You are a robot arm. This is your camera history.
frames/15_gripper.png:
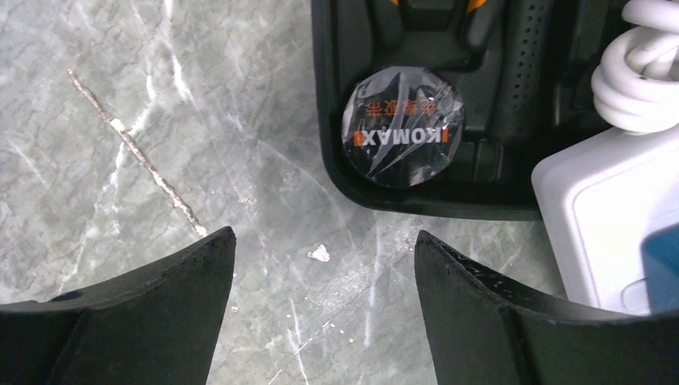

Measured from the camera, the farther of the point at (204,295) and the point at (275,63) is the point at (275,63).
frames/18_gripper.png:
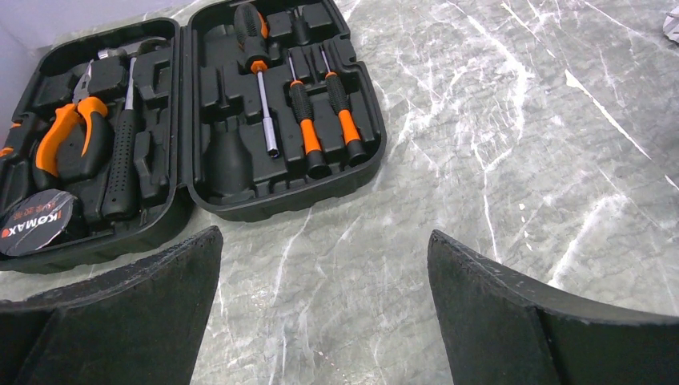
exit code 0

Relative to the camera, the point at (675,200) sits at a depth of 22 cm.
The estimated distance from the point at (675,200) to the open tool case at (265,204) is 27 cm.
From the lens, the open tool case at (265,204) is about 23 cm away.
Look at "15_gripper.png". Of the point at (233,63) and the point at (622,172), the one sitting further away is the point at (233,63).
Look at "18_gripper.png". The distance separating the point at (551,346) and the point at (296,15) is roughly 37 cm.
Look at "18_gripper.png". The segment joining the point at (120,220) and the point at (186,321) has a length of 18 cm.
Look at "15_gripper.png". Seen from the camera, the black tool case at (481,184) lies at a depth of 17 cm.
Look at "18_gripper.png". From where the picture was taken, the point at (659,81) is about 28 cm away.
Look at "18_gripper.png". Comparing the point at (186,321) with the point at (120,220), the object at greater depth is the point at (120,220).
